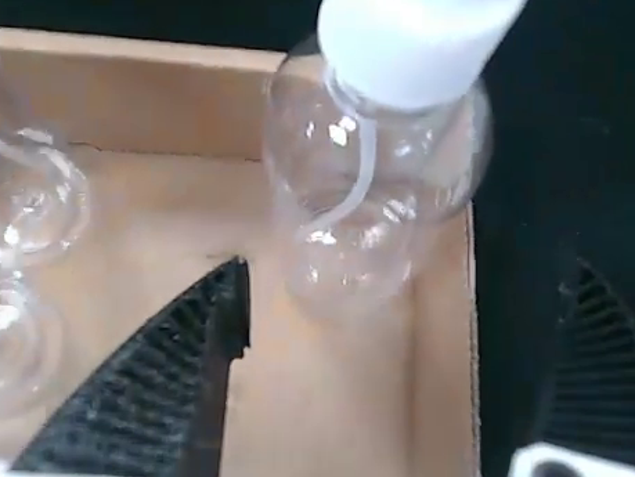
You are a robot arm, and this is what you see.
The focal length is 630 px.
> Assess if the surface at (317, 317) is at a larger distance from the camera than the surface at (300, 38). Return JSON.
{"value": false}
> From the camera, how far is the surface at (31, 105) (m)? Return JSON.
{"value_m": 0.178}
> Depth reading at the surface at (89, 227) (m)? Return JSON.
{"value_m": 0.193}
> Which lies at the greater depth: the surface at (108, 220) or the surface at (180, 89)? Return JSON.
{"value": "surface at (108, 220)"}
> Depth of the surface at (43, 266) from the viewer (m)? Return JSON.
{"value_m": 0.188}
